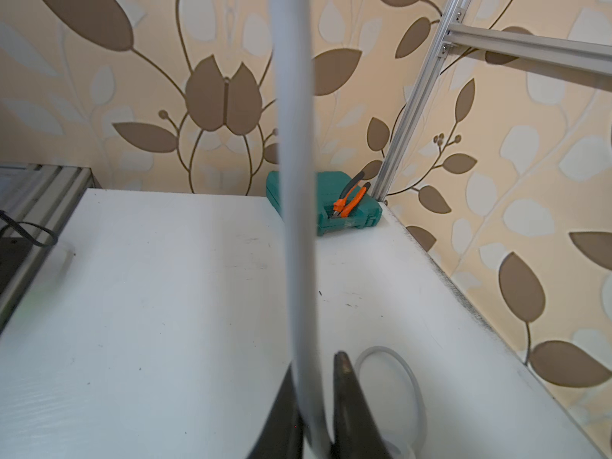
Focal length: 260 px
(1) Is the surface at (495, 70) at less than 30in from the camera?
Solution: yep
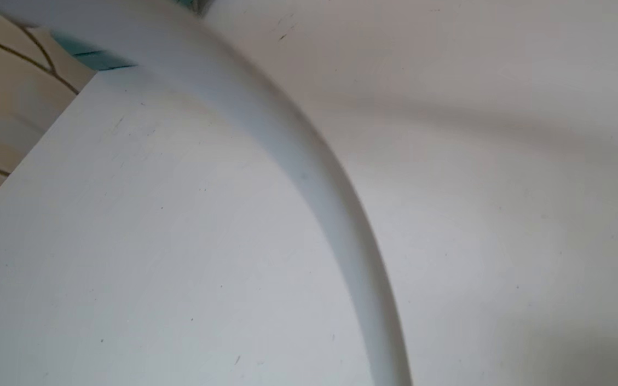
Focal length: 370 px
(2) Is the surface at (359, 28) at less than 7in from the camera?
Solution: nope
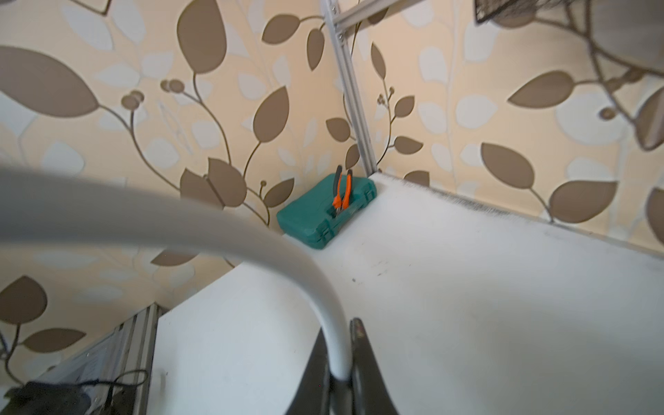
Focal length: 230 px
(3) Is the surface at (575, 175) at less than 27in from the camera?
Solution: yep
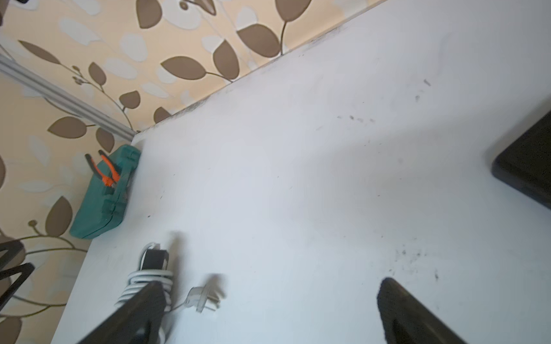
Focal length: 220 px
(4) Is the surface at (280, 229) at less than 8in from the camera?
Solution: nope
